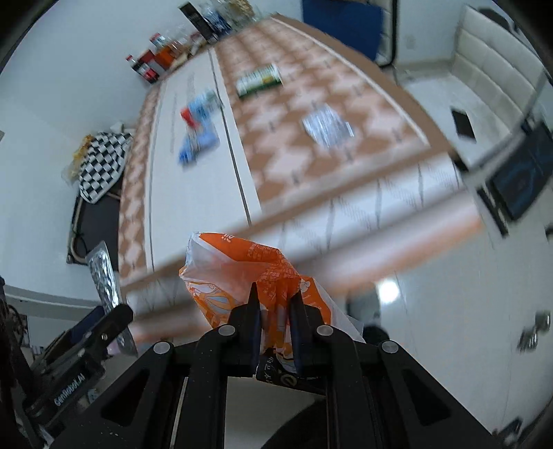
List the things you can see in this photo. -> A black gripper, a crinkled orange and white plastic package, a long table with a checked surface, some small items on the table, a black-and-white checked item and a white chair are in view.
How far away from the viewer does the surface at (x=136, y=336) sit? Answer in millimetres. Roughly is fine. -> 351
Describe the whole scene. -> A black gripper holds a crinkled orange and white plastic package in front of a long table with a tan and white checked surface. A few small items lie on the table, and more things are gathered near its far end and along its left side. The floor around it is pale, with a white chair at the upper right and rows of soft, pale spots showing across the picture like reflections.
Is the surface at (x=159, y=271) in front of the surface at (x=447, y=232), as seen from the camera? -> nope
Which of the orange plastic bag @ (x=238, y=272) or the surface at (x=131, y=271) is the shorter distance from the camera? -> orange plastic bag @ (x=238, y=272)
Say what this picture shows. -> It shows a black gripper holding an orange and white plastic package beside a long table with a checked surface in a pale-floored room.
